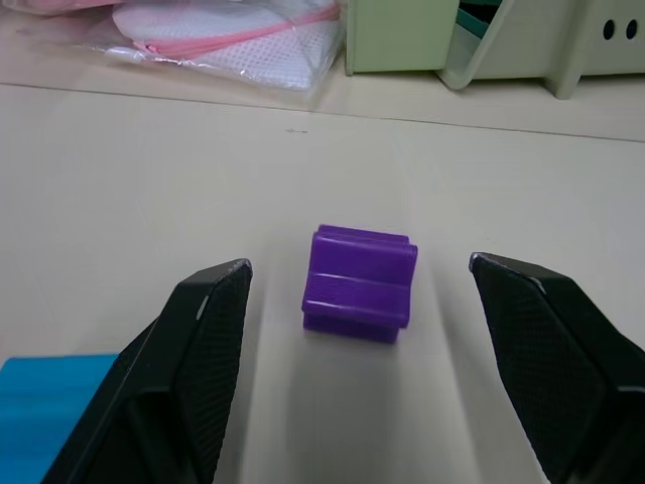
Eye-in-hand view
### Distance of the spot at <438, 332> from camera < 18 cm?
Yes

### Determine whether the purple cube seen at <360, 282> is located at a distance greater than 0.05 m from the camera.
Yes

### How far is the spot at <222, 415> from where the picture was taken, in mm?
~78 mm

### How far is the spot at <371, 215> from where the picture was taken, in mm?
~168 mm

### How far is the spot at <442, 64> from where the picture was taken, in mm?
~256 mm

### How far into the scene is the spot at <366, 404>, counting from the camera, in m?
~0.114 m

